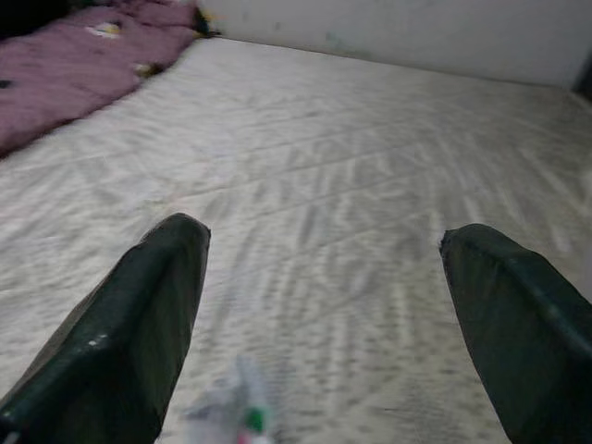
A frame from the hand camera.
Depth comparison of the spot at pixel (422, 121) and the spot at pixel (387, 243): the farther is the spot at pixel (422, 121).
The spot at pixel (127, 100) appears at a camera distance of ninety centimetres.
A string stretched from the spot at pixel (122, 164) to the spot at pixel (127, 100) would measure thirty-one centimetres.
The spot at pixel (400, 269) lies at roughly fifty-three centimetres from the camera.
The picture puts the spot at pixel (522, 425) at a depth of seven centimetres.
